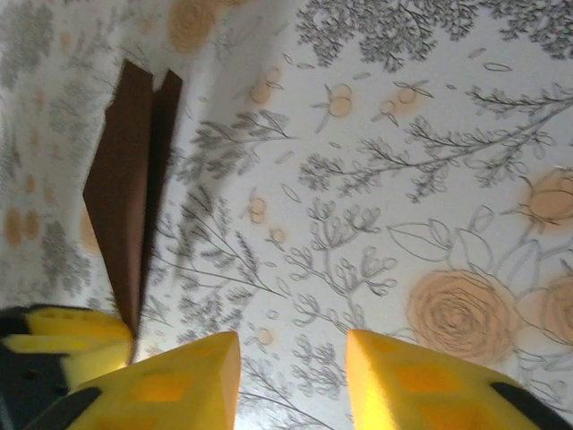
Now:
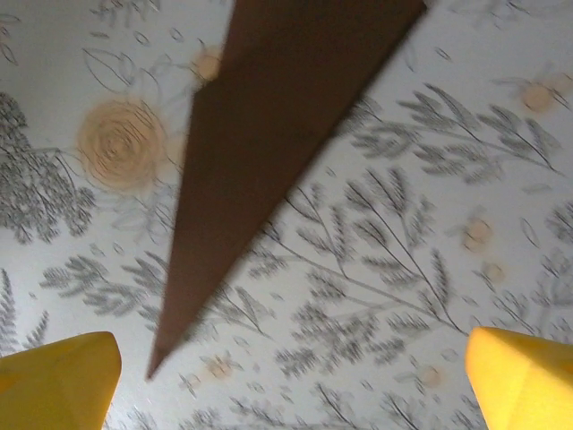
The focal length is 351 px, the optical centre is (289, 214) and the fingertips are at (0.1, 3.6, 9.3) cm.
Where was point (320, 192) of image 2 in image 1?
[170, 217]
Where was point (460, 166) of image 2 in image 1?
[232, 164]
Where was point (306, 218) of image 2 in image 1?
[168, 237]
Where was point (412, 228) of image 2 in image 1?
[220, 221]
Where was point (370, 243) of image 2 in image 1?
[201, 241]
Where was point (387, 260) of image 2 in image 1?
[213, 250]
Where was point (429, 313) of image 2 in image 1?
[248, 283]
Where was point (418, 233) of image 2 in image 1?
[224, 223]
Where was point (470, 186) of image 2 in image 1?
[242, 176]
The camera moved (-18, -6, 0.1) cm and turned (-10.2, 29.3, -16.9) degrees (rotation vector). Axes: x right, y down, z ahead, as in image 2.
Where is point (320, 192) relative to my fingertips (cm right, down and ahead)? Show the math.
In image 1: (170, 217)
Lens distortion: small
Without the rotation = (170, 217) rotated by (10.2, -29.3, 16.9) degrees = (-88, 55)
Disparity in x = -88 − 320 = -408 px
Pixels from centre = -88 − 289 = -377 px
Depth = (focal length × move right − pixels from centre × move ahead) ÷ disparity = (351 × (-18) − (-377) × 0.1) ÷ (-408) = (-6318 − (-37.7)) ÷ (-408) = -6280.3 ÷ (-408) = 15.4 cm
Right of the camera = (x − centre x) × depth ÷ focal length = (320 − 289) × 15.4 ÷ 351 = 1.4 cm
Down from the camera = (y − centre y) × depth ÷ focal length = (192 − 214) × 15.4 ÷ 351 = -1.0 cm
Offset = (right, down, depth) − fingertips = (1.4, -1.0, 15.4) − (0.1, 3.6, 9.3) = (1.3, -4.6, 6.1) cm
Is that point where the fingertips would close? no
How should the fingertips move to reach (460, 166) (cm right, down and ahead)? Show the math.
In image 1: (232, 164)
Lens distortion: small
Without the rotation = (232, 164) rotated by (10.2, -29.3, 16.9) degrees = (39, 24)
Disparity in x = 39 − 460 = -421 px
Pixels from centre = 39 − 289 = -250 px
Depth = (focal length × move right − pixels from centre × move ahead) ÷ disparity = (351 × (-18) − (-250) × 0.1) ÷ (-421) = (-6318 − (-25)) ÷ (-421) = -6293 ÷ (-421) = 14.9 cm
Right of the camera = (x − centre x) × depth ÷ focal length = (460 − 289) × 14.9 ÷ 351 = 7.3 cm
Down from the camera = (y − centre y) × depth ÷ focal length = (166 − 214) × 14.9 ÷ 351 = -2.0 cm
Offset = (right, down, depth) − fingertips = (7.3, -2.0, 14.9) − (0.1, 3.6, 9.3) = (7.2, -5.6, 5.6) cm
Is that point where the fingertips would close? no
